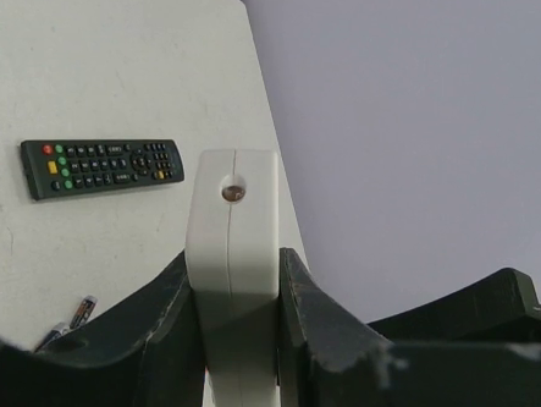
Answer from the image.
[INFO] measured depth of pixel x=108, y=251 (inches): 16.6
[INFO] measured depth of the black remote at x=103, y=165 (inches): 16.3
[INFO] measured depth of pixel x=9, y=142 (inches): 14.0
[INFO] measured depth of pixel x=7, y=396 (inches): 1.4
